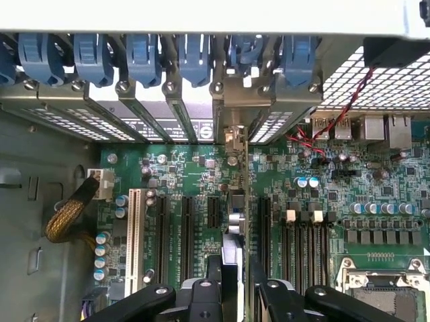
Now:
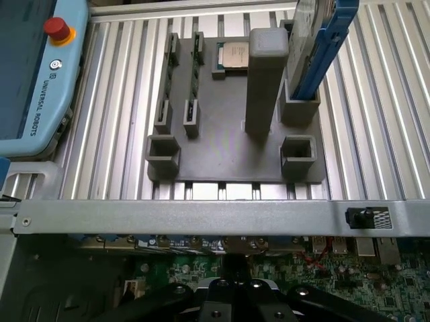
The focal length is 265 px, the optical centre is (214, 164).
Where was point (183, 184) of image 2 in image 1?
hidden
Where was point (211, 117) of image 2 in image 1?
out of view
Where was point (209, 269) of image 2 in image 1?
[190, 159]
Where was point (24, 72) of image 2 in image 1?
out of view
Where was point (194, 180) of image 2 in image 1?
hidden
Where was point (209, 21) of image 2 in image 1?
out of view
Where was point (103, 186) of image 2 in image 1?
hidden
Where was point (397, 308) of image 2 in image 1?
[393, 197]
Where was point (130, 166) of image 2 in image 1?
hidden
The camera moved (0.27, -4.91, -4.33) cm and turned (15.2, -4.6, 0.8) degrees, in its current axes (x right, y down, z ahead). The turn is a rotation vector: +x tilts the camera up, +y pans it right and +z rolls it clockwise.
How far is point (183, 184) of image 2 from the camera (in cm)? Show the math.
Same point in image 1: hidden, so can't triangulate
Depth by eye ≈ 31.4 cm
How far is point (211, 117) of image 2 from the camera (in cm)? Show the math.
Same point in image 1: out of view, so can't triangulate
Depth by eye ≈ 34.0 cm
